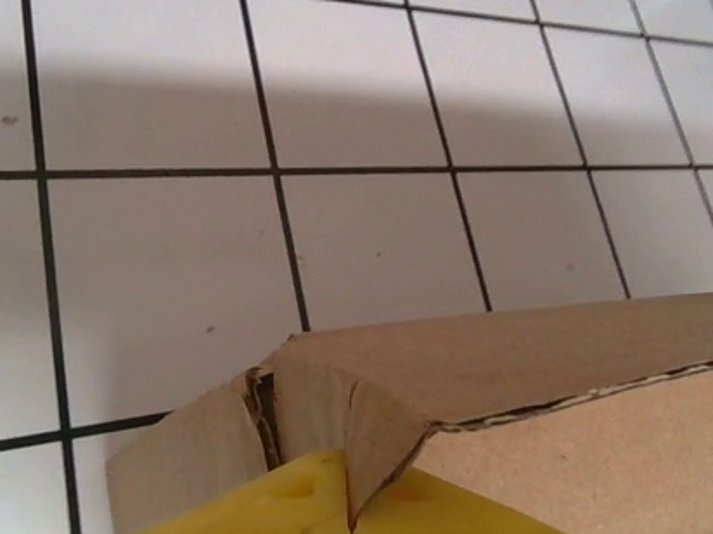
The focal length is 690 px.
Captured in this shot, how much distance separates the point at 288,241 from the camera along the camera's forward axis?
0.993 ft

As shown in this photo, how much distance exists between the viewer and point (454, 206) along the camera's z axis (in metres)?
0.352

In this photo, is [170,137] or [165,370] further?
[170,137]

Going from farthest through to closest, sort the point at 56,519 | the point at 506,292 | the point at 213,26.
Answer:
the point at 506,292 > the point at 213,26 > the point at 56,519

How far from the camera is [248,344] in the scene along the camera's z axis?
280 mm

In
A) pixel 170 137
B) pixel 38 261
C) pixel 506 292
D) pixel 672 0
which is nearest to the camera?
pixel 38 261

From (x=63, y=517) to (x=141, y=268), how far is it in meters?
0.094

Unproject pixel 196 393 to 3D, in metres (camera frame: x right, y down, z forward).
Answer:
(-0.062, 0.049, 0.265)

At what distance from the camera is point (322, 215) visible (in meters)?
0.315

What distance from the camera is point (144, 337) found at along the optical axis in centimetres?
26.2

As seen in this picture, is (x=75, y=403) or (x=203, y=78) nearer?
(x=75, y=403)

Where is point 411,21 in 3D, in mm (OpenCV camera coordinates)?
(30, -138, 379)

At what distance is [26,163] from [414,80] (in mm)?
200

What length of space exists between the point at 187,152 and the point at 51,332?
0.095 m

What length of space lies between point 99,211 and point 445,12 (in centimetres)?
23.5

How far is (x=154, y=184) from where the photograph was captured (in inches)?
11.10

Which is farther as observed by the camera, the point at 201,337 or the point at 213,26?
the point at 213,26

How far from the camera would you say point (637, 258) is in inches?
15.88

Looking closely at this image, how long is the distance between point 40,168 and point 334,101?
0.143m

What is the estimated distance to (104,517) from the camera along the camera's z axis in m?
0.237

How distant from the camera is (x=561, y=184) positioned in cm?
39.4

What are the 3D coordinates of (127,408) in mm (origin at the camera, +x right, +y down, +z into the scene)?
(-85, 52, 251)

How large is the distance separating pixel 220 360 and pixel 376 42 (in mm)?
192
